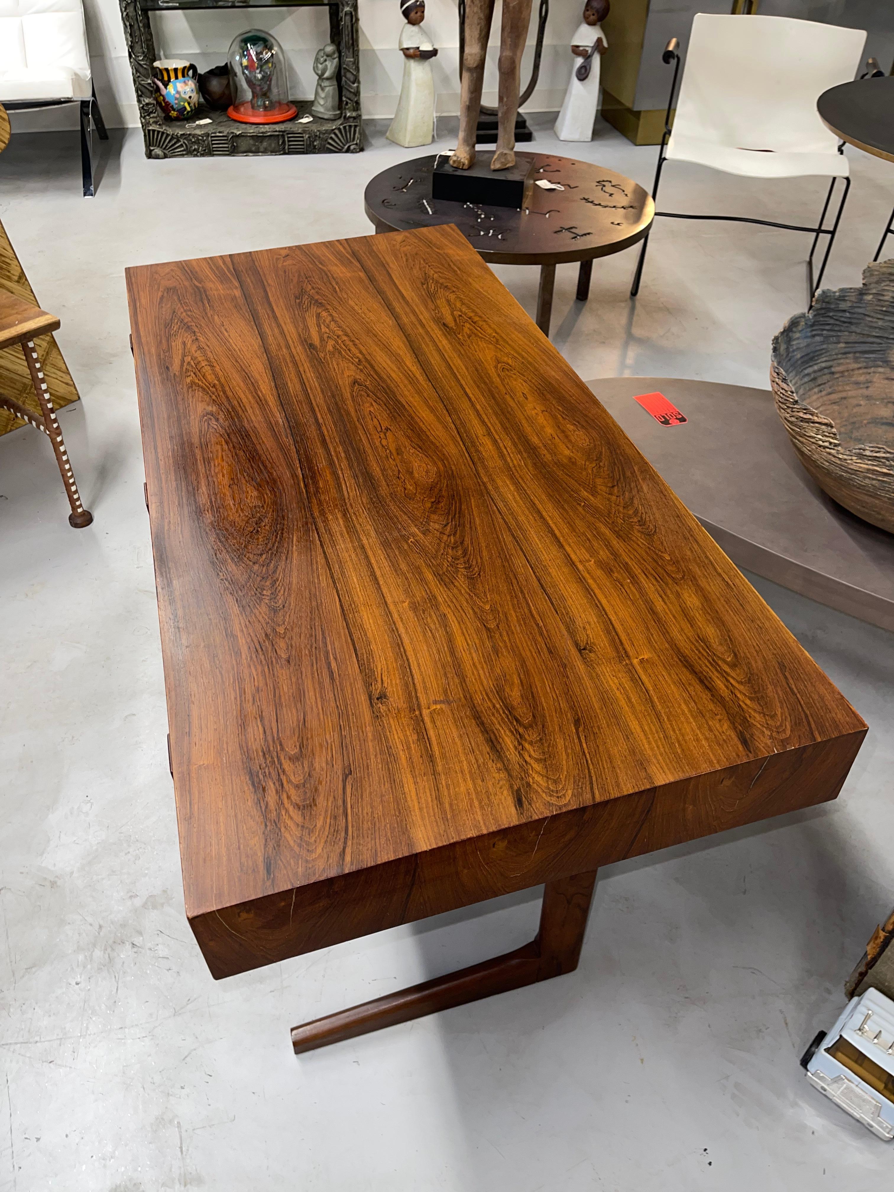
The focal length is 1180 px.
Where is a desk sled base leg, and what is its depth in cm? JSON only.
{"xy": [476, 978], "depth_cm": 180.0}
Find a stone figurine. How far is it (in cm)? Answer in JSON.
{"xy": [325, 84], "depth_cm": 443.2}
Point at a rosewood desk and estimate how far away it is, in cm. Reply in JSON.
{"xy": [432, 619], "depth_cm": 158.6}
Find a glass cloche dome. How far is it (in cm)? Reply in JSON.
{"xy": [259, 80], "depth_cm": 439.2}
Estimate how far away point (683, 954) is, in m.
1.878
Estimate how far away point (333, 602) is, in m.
1.604
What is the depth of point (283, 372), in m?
1.989
